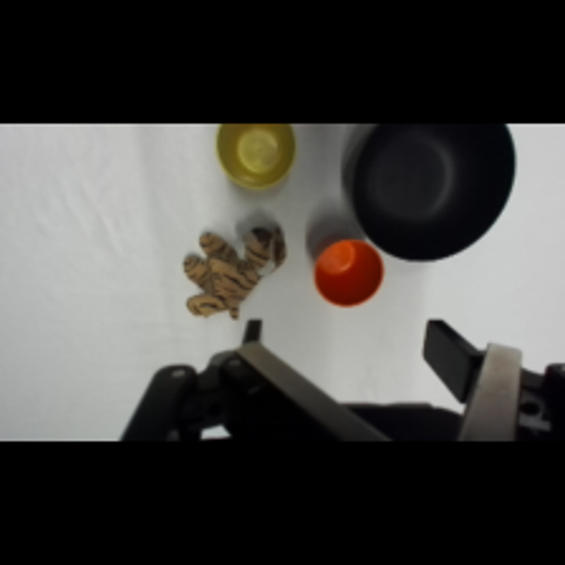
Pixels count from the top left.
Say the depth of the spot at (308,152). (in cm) 37.2 centimetres
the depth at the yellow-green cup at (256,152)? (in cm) 36.8 centimetres
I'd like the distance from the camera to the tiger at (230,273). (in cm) 35.4 centimetres
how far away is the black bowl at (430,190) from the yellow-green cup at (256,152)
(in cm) 22.5 centimetres
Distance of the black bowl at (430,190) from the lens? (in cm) 38.9 centimetres
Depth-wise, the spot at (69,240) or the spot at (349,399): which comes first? The spot at (69,240)
